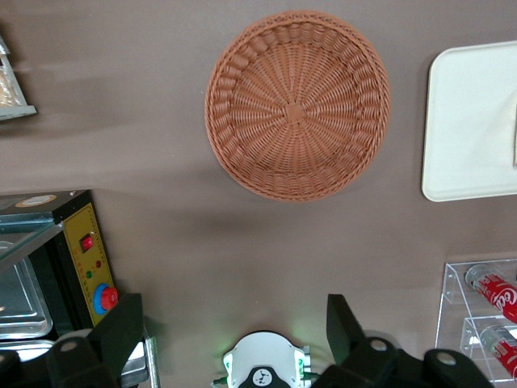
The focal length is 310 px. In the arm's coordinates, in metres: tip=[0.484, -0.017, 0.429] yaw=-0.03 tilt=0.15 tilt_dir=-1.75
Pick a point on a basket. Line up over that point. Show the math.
Basket: at (298, 104)
Spot straight below the gripper: (257, 155)
Gap right in the picture ≈ 0.070 m
Gap up in the picture ≈ 0.086 m
Picture right, in the arm's axes = (cos(yaw), sin(yaw)) = (cos(-0.03), sin(-0.03)) = (1.000, -0.030)
Picture up, in the arm's axes = (-sin(yaw), cos(yaw)) = (0.030, 1.000)
Move = gap right × picture right + gap up × picture up = 0.070 × (1.000, -0.030) + 0.086 × (0.030, 1.000) = (0.073, 0.084) m
Target = tip + move = (0.484, -0.017) + (0.073, 0.084) = (0.557, 0.067) m
Length of the move = √(0.073² + 0.084²) = 0.111 m
Already lined up (within 0.02 m)? 0.111 ≥ 0.02, so no
